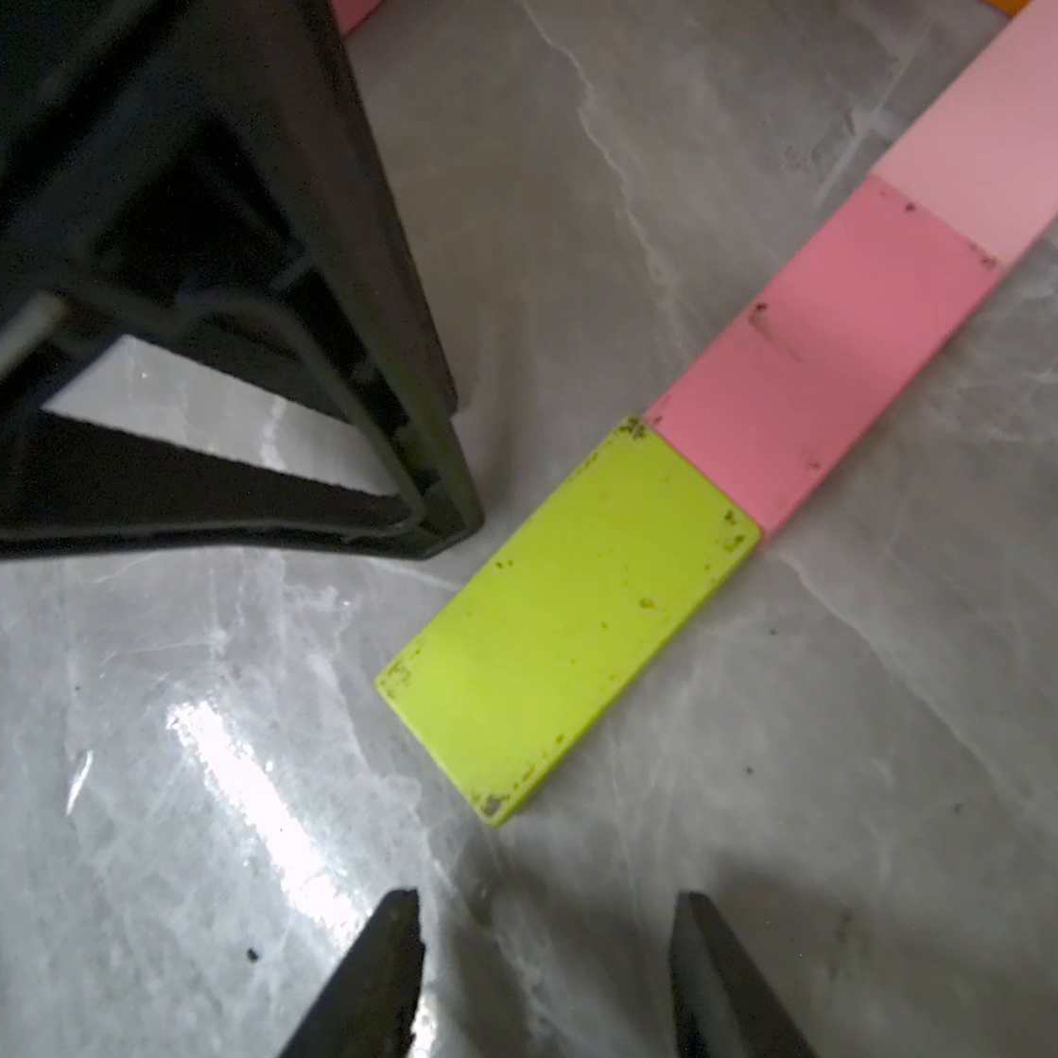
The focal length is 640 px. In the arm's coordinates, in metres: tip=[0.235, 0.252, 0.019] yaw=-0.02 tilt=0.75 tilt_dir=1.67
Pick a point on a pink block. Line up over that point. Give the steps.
Pink block: at (823, 365)
Going straight down, the gripper lands at: (557, 912)
Gap right in the picture: about 0.046 m
Gap up in the picture: about 0.082 m
Picture right, in the arm's axes = (cos(yaw), sin(yaw)) = (cos(-0.02), sin(-0.02)) = (1.000, -0.020)
Picture up, in the arm's axes = (-sin(yaw), cos(yaw)) = (0.020, 1.000)
Move = gap right * picture right + gap up * picture up = 0.046 * (1.000, -0.020) + 0.082 * (0.020, 1.000) = (0.048, 0.081) m
Target = tip + move = (0.235, 0.252) + (0.048, 0.081) = (0.283, 0.333) m
Length of the move = sqrt(0.048^2 + 0.081^2) = 0.094 m
Already lined up (within 0.02 m)? 0.094 >= 0.02, so no
